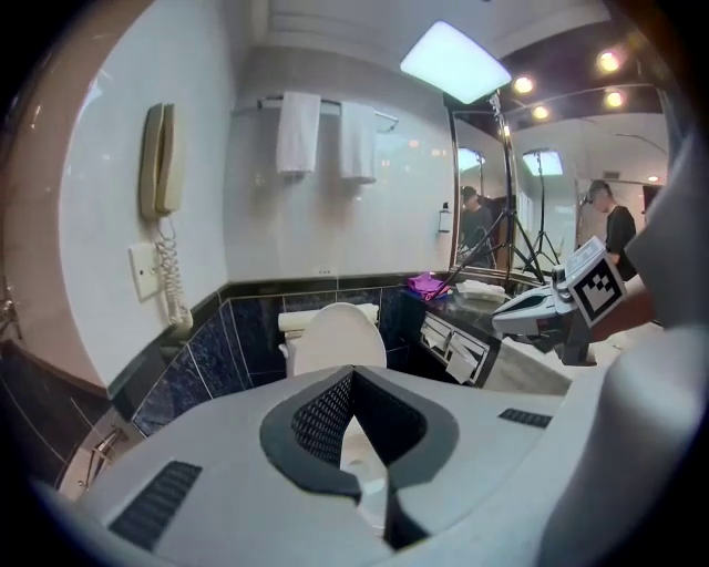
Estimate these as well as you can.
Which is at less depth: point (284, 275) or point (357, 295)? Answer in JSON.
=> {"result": "point (284, 275)"}
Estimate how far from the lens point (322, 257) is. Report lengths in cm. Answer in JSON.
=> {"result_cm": 69.1}
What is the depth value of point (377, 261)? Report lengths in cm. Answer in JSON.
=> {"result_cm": 77.8}
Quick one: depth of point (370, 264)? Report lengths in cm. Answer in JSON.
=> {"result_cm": 76.9}
